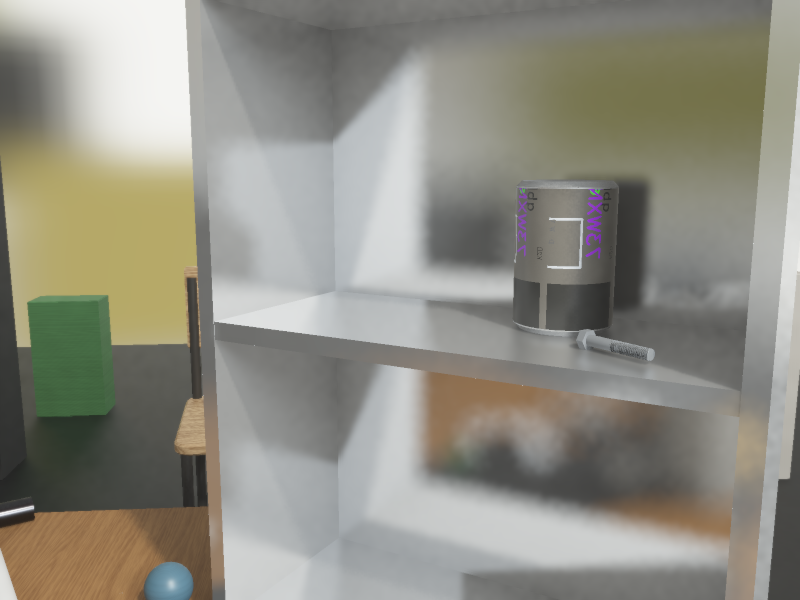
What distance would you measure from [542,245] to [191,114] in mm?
281

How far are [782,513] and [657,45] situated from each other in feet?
8.01

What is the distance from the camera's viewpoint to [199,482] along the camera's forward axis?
7.667 feet

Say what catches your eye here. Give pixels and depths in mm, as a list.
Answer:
- can (565,256): 546 mm

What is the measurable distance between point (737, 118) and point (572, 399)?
253mm

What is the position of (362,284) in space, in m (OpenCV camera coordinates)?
(-0.036, -0.015, 0.740)

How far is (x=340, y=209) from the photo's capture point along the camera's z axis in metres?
0.74

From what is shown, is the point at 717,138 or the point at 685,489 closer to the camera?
the point at 717,138

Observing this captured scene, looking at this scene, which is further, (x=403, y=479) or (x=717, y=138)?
(x=403, y=479)

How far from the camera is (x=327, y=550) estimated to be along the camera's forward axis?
77.5 cm

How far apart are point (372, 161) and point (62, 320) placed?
3149 mm

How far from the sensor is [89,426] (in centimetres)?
342.8

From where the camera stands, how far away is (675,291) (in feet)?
1.96

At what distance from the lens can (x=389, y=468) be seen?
2.484 feet

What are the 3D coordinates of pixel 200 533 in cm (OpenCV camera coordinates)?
(-21.6, 25.3, 84.4)

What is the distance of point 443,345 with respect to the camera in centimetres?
53.3

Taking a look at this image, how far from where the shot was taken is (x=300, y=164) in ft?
2.27

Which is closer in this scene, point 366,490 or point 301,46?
point 301,46
